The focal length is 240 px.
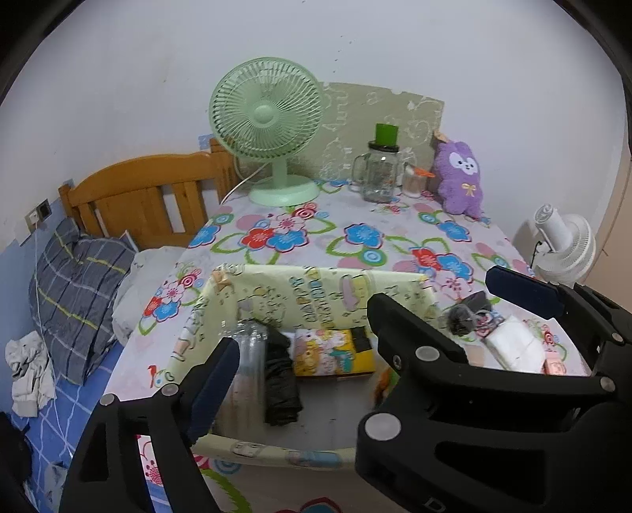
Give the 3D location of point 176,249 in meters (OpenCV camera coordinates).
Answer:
(-0.345, -0.063, 0.518)

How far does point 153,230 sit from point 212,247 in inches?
21.64

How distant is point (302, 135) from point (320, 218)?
170mm

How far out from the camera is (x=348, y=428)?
18.6 centimetres

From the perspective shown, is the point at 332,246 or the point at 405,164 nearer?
the point at 332,246

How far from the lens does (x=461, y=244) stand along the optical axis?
0.429 m

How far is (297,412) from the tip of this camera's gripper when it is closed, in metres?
0.098

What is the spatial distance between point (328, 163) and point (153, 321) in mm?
571

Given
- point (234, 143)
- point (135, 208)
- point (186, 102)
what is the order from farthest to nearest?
point (135, 208)
point (186, 102)
point (234, 143)

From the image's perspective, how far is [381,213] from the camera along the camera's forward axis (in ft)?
1.644

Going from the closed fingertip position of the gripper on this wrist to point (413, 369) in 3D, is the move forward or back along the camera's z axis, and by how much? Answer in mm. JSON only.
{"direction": "back", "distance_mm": 71}

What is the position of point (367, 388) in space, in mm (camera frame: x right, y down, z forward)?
(48, 111, 216)

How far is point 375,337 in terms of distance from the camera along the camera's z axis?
0.811ft

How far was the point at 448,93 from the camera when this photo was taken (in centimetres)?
44.5

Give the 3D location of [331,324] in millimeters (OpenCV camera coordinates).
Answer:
(14, 49, 241)

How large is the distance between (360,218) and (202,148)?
50.4cm

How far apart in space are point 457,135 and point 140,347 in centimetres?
84.1

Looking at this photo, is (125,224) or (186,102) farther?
(125,224)

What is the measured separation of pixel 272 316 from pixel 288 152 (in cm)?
34.0

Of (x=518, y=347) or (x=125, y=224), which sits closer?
(x=518, y=347)

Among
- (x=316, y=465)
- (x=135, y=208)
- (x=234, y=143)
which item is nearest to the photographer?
(x=316, y=465)

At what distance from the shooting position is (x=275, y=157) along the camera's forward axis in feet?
1.425

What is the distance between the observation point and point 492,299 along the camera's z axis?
0.314 meters

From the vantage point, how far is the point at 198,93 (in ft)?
1.536

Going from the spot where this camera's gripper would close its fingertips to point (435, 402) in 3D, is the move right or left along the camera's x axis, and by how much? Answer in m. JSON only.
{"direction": "right", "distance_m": 0.030}

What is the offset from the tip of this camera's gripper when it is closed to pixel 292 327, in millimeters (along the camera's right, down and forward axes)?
(-26, 18, 116)

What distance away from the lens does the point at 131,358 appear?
22.5cm
